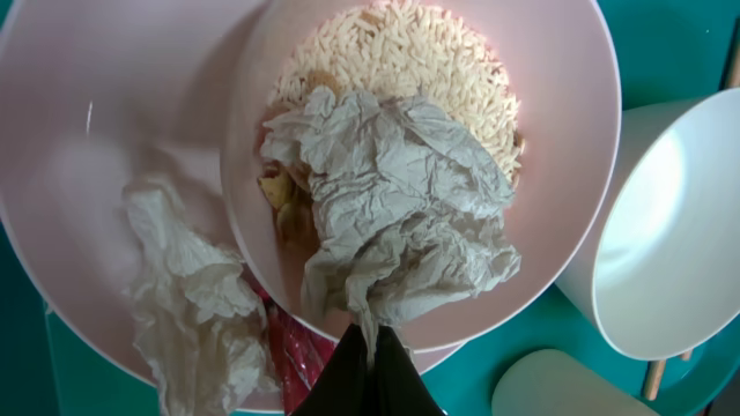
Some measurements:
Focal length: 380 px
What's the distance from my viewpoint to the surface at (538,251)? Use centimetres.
13.1 centimetres
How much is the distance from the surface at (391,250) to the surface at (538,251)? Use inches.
2.6 inches
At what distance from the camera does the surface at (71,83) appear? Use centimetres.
10.3 centimetres
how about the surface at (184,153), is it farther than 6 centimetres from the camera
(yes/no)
Yes
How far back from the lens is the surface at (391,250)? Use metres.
0.092 metres
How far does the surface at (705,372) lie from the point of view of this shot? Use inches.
10.6 inches
